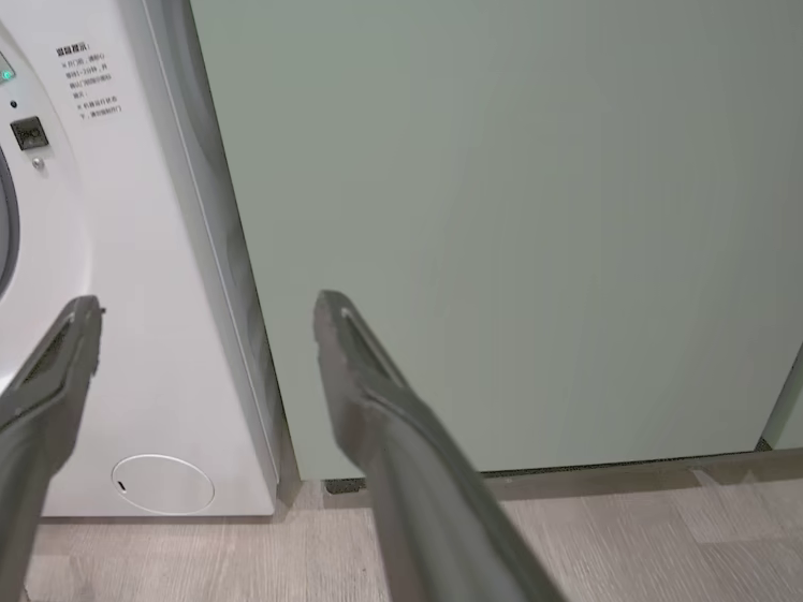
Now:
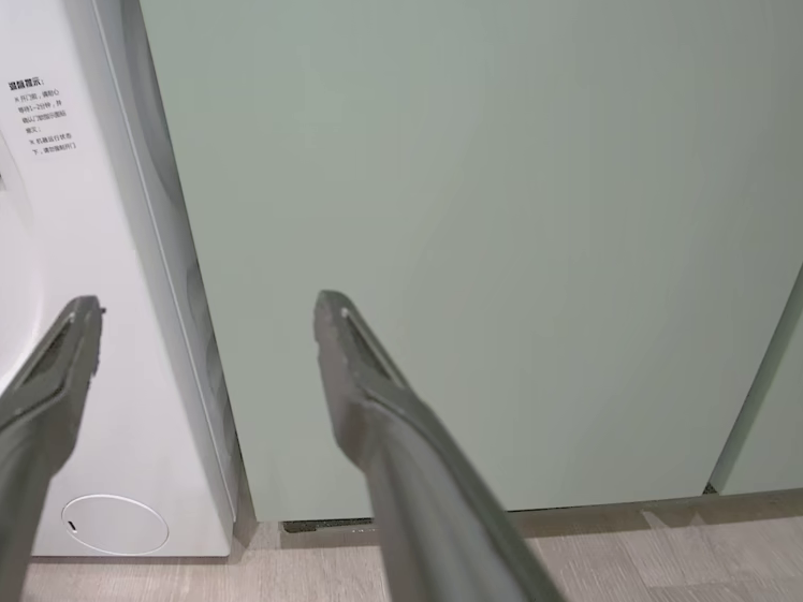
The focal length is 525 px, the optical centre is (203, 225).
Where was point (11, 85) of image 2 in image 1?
[58, 51]
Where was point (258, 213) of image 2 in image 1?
[298, 169]
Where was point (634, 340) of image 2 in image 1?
[682, 289]
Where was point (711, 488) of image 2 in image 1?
[764, 444]
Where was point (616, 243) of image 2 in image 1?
[662, 188]
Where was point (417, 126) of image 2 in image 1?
[456, 75]
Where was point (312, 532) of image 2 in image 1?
[355, 493]
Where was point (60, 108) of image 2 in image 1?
[106, 72]
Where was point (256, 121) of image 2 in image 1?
[295, 77]
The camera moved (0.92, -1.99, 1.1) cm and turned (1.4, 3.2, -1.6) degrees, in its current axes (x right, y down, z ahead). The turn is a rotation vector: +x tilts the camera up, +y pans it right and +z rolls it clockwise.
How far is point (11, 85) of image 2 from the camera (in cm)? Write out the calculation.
In image 1: (58, 51)
Lens distortion: small
Corrected for the turn = (58, 51) rotated by (-1.4, -3.2, 1.6) degrees = (32, 58)
Disparity in y = 58 - 85 = -27 px
Pixels from centre = 58 - 225 = -167 px
Depth = (focal length * move down - pixels from centre * move ahead) / disparity = (525 * (-1.99) - (-167) * 1.1) / (-27) = (-1044.75 - (-183.7)) / (-27) = -861.05 / (-27) = 31.9 cm
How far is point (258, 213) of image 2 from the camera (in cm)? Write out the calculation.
In image 1: (298, 169)
Lens distortion: small
Corrected for the turn = (298, 169) rotated by (-1.4, -3.2, 1.6) degrees = (269, 185)
Disparity in y = 185 - 213 = -28 px
Pixels from centre = 185 - 225 = -40 px
Depth = (focal length * move down - pixels from centre * move ahead) / disparity = (525 * (-1.99) - (-40) * 1.1) / (-28) = (-1044.75 - (-44)) / (-28) = -1000.75 / (-28) = 35.7 cm
